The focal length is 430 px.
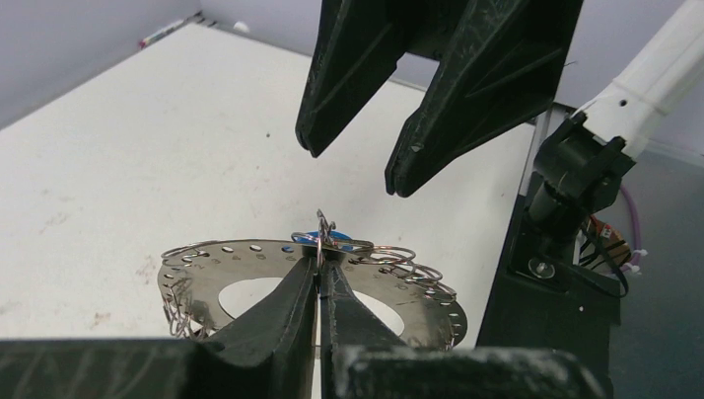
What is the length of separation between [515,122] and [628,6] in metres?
0.62

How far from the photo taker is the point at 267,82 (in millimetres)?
746

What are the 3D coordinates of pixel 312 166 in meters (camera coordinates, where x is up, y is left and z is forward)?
(0.046, 0.057, 0.603)

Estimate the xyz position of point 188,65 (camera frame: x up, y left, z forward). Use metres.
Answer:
(0.240, 0.295, 0.766)

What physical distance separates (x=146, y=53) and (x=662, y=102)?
78.8cm

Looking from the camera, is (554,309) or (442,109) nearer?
(442,109)

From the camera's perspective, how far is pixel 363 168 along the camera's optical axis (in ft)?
2.00

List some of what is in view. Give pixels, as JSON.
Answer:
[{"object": "hoop", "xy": [215, 273]}]

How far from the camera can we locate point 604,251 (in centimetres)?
53.7

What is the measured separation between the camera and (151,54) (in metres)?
0.78

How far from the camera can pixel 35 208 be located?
0.50m

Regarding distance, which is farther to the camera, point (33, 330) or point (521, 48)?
point (33, 330)

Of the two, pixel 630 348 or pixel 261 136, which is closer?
pixel 630 348

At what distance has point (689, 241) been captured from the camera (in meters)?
0.57

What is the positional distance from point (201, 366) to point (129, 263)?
1.598 ft

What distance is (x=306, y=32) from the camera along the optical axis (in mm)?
873

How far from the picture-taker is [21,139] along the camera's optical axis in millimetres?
587

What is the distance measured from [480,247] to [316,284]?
16.96 inches
